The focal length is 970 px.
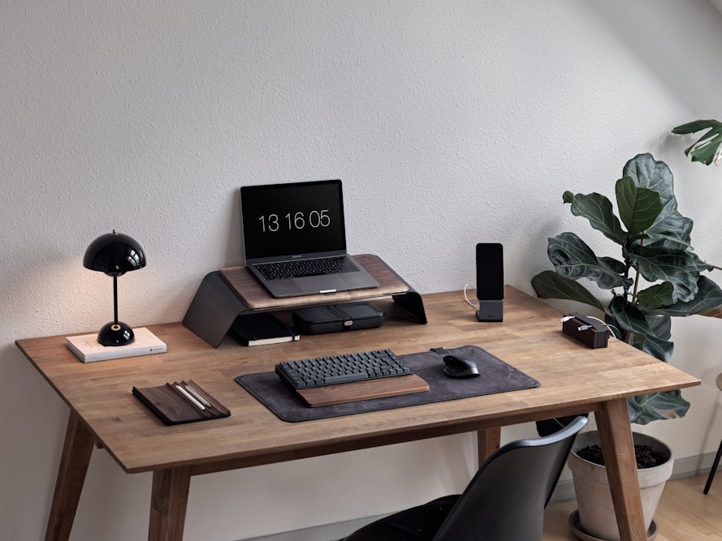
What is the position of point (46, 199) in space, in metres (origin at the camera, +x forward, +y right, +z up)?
(2.47, -0.81, 0.18)

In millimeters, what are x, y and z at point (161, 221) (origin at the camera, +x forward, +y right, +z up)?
(2612, -542, 134)

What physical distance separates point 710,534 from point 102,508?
191 cm

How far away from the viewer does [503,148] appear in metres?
2.98

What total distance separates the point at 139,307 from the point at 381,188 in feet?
2.57

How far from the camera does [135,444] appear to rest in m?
1.89

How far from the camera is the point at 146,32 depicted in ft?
8.15

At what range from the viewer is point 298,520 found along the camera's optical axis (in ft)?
9.79

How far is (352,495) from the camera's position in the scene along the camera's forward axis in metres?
3.05

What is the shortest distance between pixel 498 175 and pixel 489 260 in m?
0.35

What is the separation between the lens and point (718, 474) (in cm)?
356

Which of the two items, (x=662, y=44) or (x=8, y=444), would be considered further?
(x=662, y=44)

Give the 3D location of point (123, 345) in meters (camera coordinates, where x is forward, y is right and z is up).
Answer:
(2.42, -0.60, -0.19)

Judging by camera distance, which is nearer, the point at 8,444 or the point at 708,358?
the point at 8,444

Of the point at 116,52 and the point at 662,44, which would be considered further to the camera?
the point at 662,44

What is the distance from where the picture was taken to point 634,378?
7.66 ft

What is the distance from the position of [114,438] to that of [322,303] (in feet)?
2.60

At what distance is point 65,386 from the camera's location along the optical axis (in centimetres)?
219

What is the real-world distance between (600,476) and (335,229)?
113 cm

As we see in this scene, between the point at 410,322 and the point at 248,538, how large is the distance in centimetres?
85

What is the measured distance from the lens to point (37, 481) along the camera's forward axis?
8.66 ft
